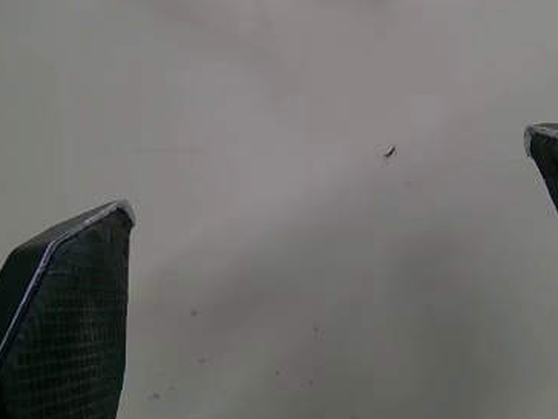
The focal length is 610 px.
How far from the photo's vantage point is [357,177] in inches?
6.43

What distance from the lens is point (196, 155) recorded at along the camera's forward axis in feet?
0.544

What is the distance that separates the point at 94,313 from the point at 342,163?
98 millimetres

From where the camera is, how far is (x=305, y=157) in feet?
0.551

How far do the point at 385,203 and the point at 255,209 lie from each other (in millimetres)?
34

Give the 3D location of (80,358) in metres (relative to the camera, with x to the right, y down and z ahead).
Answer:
(-0.025, 0.018, 0.076)

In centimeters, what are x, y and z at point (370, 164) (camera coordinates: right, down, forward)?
(2.5, -1.2, 16.6)

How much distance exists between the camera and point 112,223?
9.5 cm

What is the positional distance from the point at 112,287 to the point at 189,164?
3.02 inches

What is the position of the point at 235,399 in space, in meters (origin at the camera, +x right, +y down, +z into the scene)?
(-0.009, 0.038, 0.125)

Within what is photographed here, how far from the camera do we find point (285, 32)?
0.668ft

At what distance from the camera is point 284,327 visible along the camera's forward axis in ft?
0.445

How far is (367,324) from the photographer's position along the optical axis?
13.7 cm

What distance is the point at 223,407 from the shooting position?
0.124 metres

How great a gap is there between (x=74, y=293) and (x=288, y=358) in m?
0.064

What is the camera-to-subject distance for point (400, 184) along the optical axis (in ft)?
0.528
